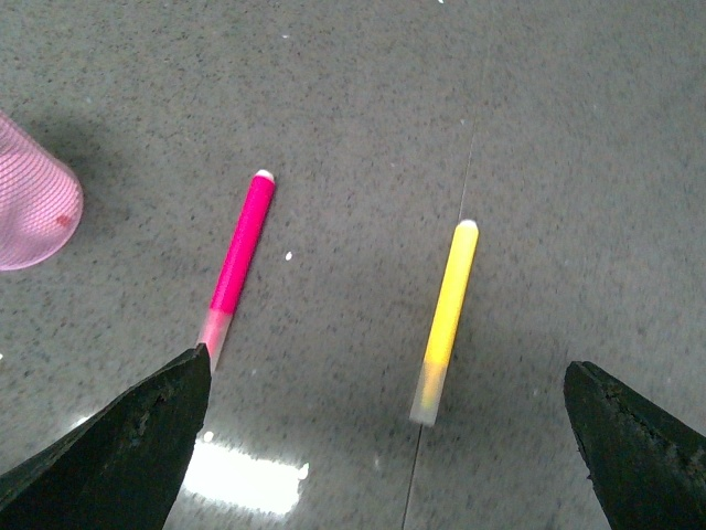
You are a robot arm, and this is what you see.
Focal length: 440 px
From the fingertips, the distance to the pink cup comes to twenty-four centimetres.
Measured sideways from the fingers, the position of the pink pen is eight centimetres left.
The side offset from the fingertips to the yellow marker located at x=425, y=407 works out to three centimetres right.
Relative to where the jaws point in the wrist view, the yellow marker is thirteen centimetres down.
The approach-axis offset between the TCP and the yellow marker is eleven centimetres.
